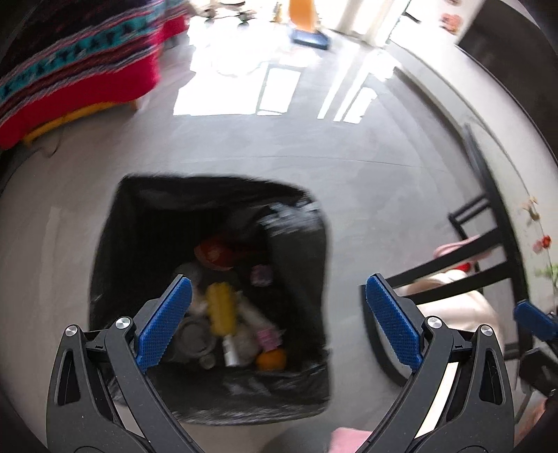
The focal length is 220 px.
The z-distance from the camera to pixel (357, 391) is 15.7 in.
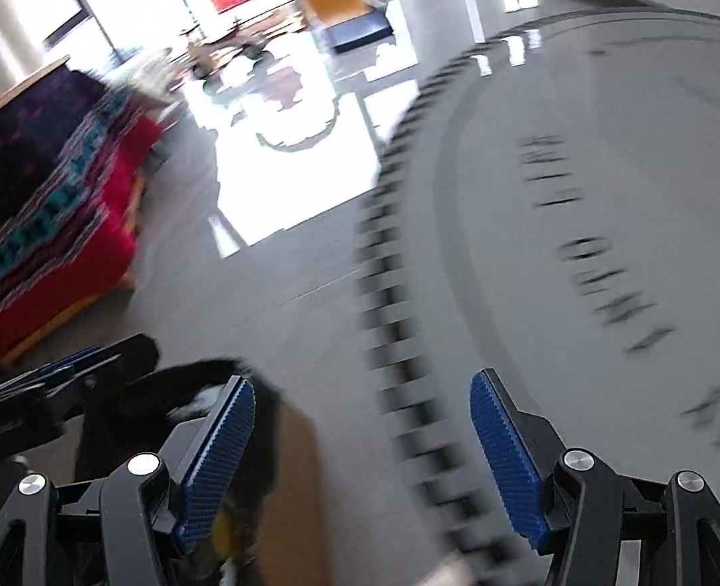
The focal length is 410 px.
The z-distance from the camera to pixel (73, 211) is 32.5 in.
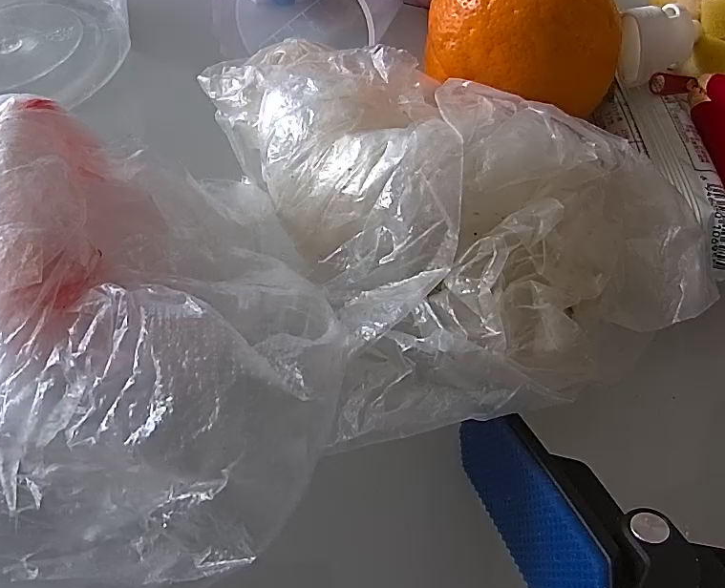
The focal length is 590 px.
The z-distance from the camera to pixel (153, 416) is 3.0 in.
